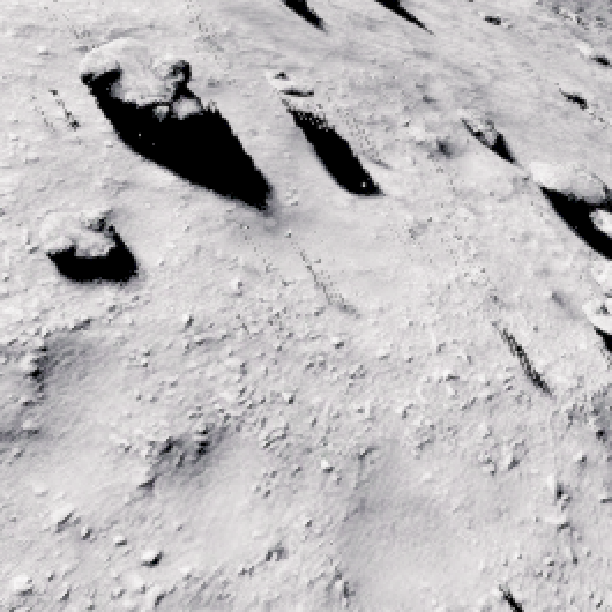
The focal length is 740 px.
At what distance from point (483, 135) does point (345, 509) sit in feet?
19.7

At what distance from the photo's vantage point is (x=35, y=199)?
5747 millimetres

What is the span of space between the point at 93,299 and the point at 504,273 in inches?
153

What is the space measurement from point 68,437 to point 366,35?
835 centimetres

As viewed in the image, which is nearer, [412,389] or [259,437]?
[259,437]

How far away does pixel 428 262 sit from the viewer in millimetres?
6921

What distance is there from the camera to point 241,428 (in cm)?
510

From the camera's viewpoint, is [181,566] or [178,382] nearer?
[181,566]

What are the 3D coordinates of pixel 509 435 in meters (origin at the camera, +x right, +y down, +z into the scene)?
(1.53, 0.92, 5.72)

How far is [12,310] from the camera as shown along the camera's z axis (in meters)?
5.05

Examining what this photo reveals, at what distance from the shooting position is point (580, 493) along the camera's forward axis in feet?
18.5

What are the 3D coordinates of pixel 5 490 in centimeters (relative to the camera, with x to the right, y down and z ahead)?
(-162, 95, 442)

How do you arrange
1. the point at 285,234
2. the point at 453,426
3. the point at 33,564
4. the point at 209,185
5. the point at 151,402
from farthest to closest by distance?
the point at 209,185 → the point at 285,234 → the point at 453,426 → the point at 151,402 → the point at 33,564

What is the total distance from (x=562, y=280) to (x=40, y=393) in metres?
4.99

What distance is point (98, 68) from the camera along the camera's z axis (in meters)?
6.38

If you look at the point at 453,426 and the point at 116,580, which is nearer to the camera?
the point at 116,580

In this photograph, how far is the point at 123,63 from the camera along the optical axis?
258 inches

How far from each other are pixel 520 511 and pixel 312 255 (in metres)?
2.57

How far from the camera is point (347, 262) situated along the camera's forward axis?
21.5 ft

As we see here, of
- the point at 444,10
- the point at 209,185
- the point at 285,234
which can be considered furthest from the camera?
the point at 444,10

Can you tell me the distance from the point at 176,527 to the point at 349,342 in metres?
1.83

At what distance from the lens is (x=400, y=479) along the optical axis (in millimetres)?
5252

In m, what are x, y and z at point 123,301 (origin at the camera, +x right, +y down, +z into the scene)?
(-1.27, -0.08, 5.36)
